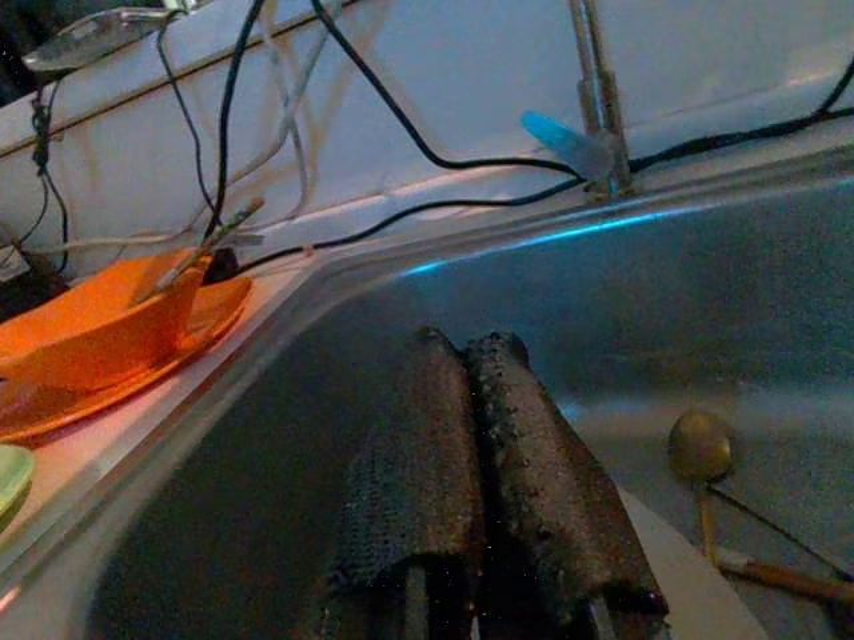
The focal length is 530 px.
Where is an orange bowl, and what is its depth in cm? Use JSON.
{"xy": [90, 339], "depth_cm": 32.5}
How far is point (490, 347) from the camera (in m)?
0.086
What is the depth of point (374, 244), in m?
0.473
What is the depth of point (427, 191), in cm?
46.6
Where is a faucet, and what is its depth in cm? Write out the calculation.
Pixel: (597, 86)
Edges: (579, 100), (616, 95)
Size in the image = sqrt((616 - 579)^2 + (100 - 95)^2) = 37 px
Real size: about 2.5 cm
Distance from the camera = focal length * real size / size in the image = 530 * 2.5 / 37 = 35.8 cm
